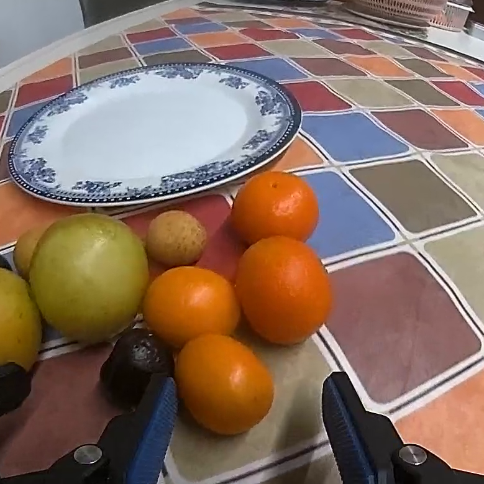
* **the small orange @ [224, 385] width across (cm):** 3
* **the large green fruit @ [89, 276]/the blue-and-white plate farther from lens:** blue-and-white plate
* **distance camera to the small orange @ [224, 385] (cm):** 12
